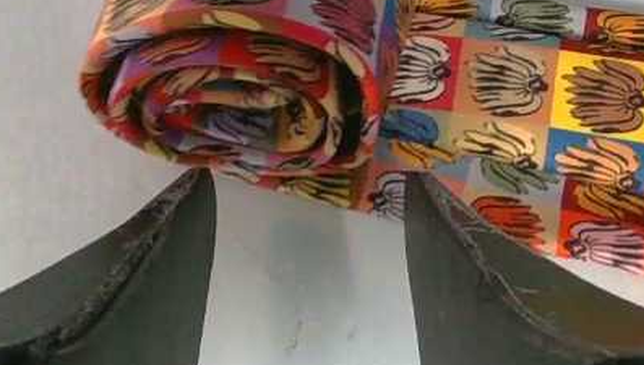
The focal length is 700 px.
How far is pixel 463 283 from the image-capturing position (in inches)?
3.58

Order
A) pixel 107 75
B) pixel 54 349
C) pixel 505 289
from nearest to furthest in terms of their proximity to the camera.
pixel 54 349 < pixel 505 289 < pixel 107 75

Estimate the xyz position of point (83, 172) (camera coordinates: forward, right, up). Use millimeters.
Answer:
(177, -61, 3)

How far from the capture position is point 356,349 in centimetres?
16.4

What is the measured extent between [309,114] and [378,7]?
0.025 meters

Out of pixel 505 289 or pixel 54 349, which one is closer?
pixel 54 349

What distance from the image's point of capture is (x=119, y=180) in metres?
0.176

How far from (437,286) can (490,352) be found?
30mm

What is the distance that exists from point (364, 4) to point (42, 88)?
9.8cm

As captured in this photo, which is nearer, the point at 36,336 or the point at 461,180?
the point at 36,336

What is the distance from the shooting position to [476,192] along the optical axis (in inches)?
6.44

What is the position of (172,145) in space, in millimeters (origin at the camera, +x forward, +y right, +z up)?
(157, -34, 9)

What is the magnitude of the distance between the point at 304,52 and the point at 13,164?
3.68 inches

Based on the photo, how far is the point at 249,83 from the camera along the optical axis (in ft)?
0.463

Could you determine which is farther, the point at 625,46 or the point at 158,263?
the point at 625,46

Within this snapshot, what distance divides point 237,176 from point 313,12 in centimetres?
5.8

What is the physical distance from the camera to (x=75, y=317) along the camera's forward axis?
0.250 feet

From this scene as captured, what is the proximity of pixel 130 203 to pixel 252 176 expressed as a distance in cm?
3.2

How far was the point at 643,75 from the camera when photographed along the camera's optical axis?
158 millimetres

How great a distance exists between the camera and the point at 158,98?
5.62 inches

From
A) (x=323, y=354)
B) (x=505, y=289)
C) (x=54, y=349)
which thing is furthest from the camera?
(x=323, y=354)

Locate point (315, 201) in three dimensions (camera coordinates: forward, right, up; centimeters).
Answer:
(17.1, -0.2, -0.4)

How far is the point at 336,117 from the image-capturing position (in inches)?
5.42
